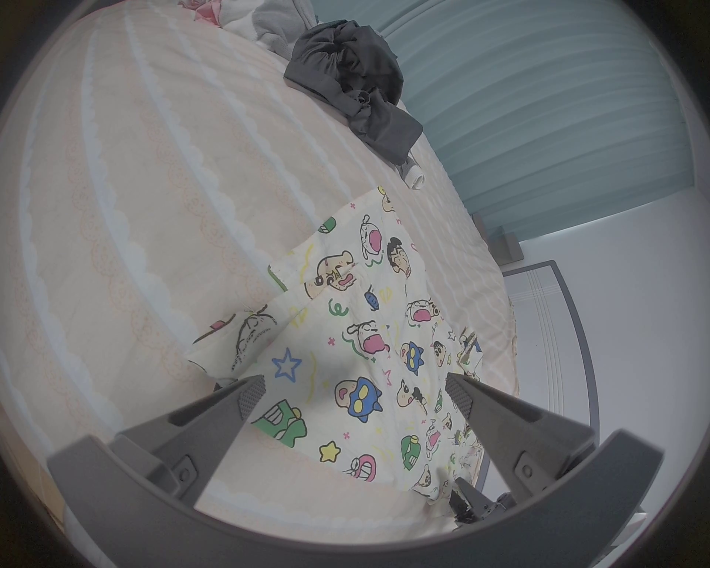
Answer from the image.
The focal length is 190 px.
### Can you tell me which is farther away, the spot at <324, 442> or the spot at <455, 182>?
I think the spot at <455, 182>.

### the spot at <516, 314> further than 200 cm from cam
Nope

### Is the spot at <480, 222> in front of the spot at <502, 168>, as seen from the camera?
Nope

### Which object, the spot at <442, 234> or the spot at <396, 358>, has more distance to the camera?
The spot at <442, 234> lies farther out.

